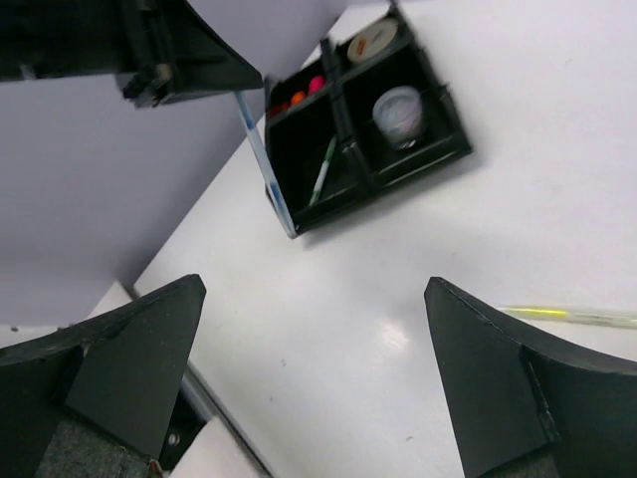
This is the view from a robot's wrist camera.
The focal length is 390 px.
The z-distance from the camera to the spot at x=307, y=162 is 60.0 cm.
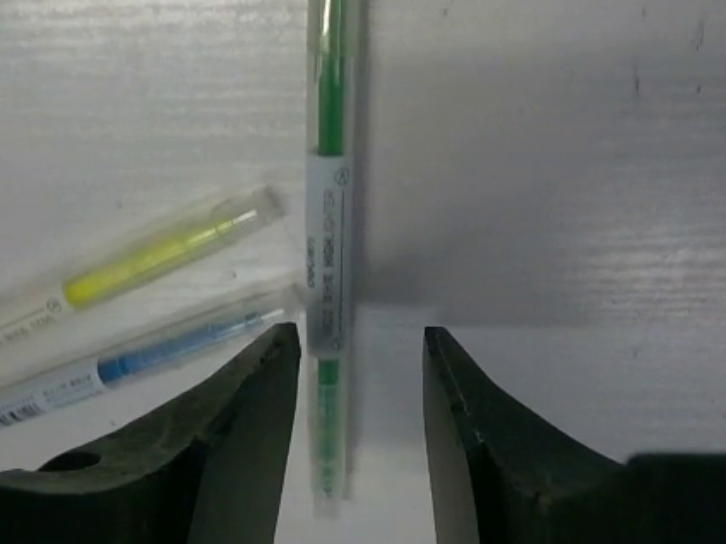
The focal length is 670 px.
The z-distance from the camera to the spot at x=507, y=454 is 7.9 cm.
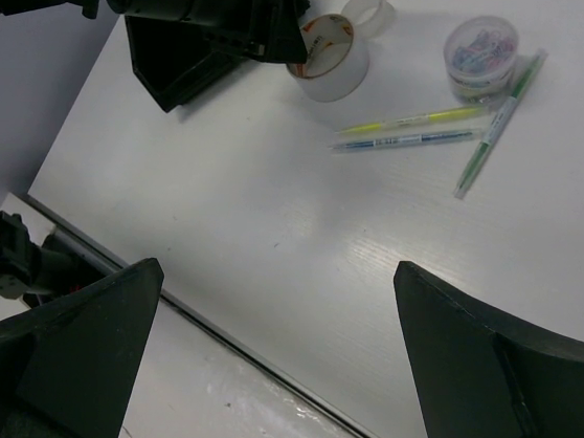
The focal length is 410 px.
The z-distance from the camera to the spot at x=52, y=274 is 54.8 cm.
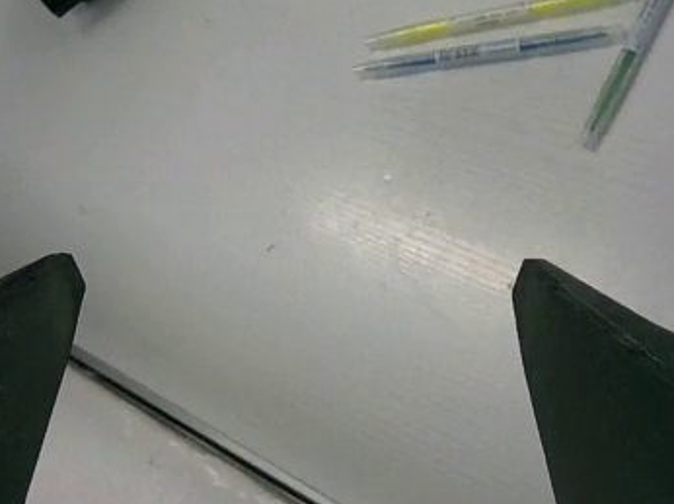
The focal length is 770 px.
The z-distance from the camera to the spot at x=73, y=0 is 55.4 cm.
